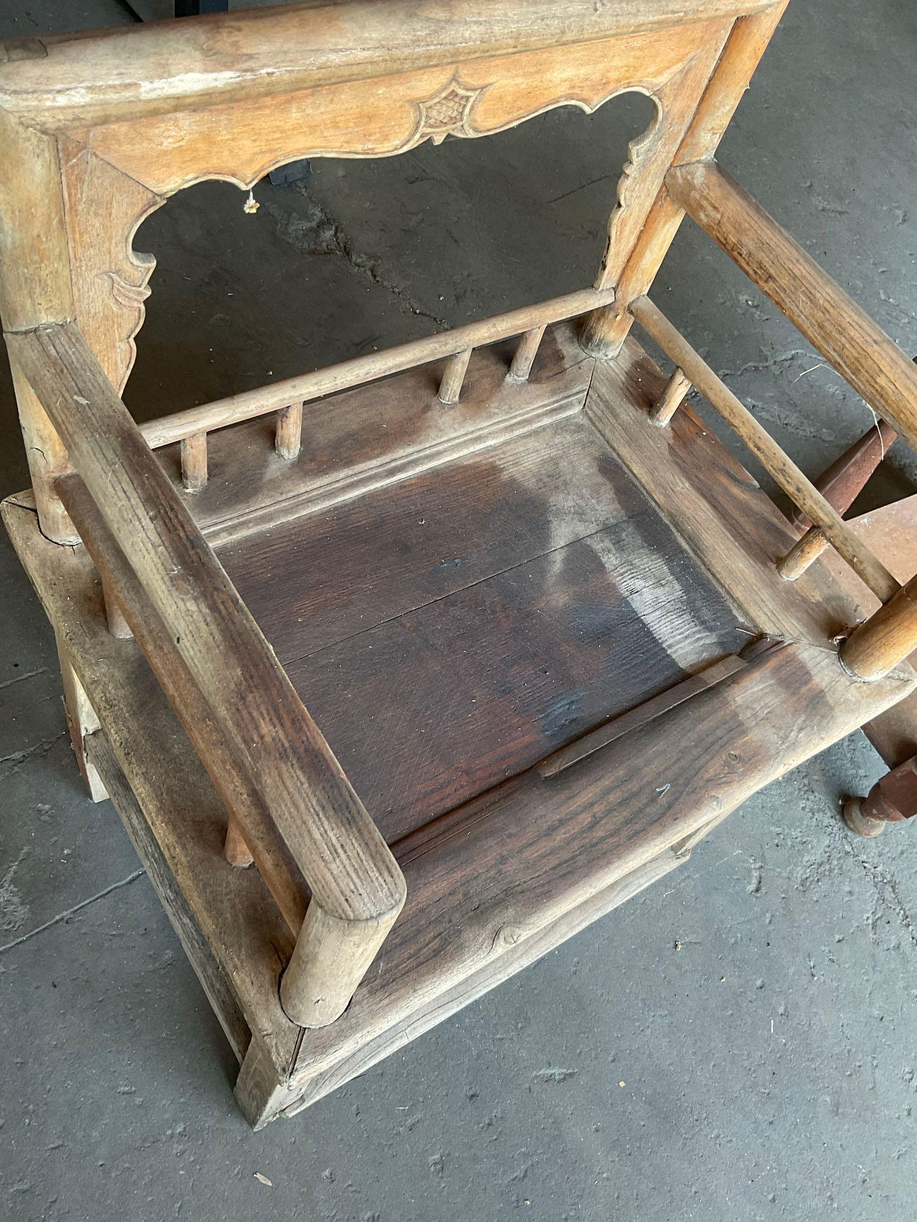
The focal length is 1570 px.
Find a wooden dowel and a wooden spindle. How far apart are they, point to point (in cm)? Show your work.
Wooden dowel: pixel (368, 369), depth: about 127.1 cm
Wooden spindle: pixel (765, 448), depth: about 134.6 cm
Difference across the image: about 34.2 cm
Depth difference = 134.6 - 127.1 = 7.5 cm
Straight-line distance = sqrt(difference across the image^2 + depth difference^2) = sqrt(34.2^2 + 7.5^2) = 35.0 cm
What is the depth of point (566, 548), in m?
1.382
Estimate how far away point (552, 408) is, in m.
1.434
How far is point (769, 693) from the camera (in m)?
1.306
